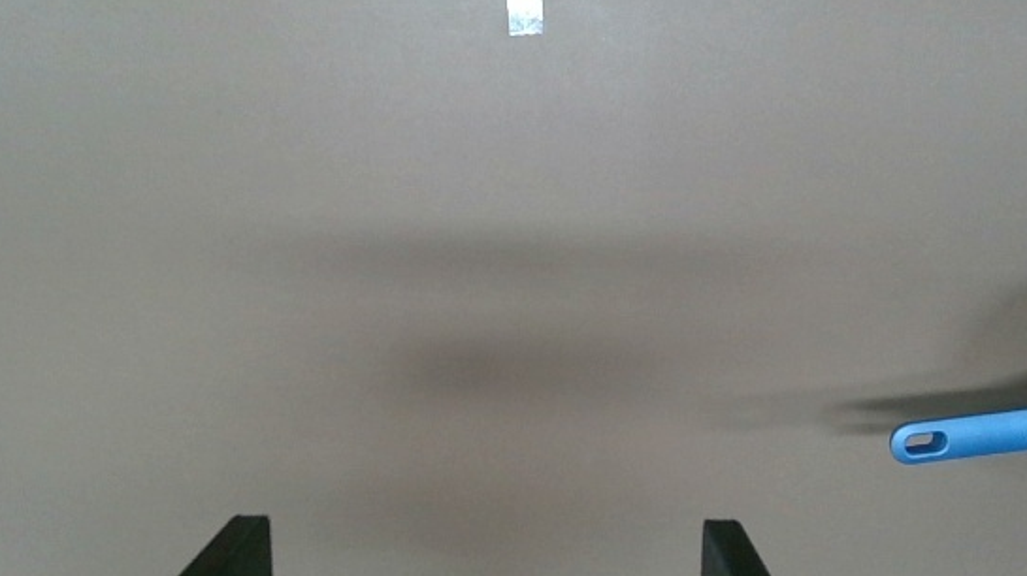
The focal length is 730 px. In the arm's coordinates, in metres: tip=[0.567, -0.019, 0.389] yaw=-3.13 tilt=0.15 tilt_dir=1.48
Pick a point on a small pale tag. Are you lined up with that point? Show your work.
Small pale tag: at (524, 14)
Where the gripper would land: (529, 215)
Gap right in the picture ≈ 0.001 m
Gap up in the picture ≈ 0.145 m
Picture right, in the arm's axes = (cos(yaw), sin(yaw)) = (cos(-3.13), sin(-3.13)) = (-1.000, -0.012)
Picture up, in the arm's axes = (-sin(yaw), cos(yaw)) = (0.012, -1.000)
Move = gap right × picture right + gap up × picture up = 0.001 × (-1.000, -0.012) + 0.145 × (0.012, -1.000) = (0.001, -0.145) m
Target = tip + move = (0.567, -0.019) + (0.001, -0.145) = (0.568, -0.164) m
Distance to move = √(0.001² + (-0.145)²) = 0.145 m
Lined up (within 0.02 m)? 0.145 ≥ 0.02, so no
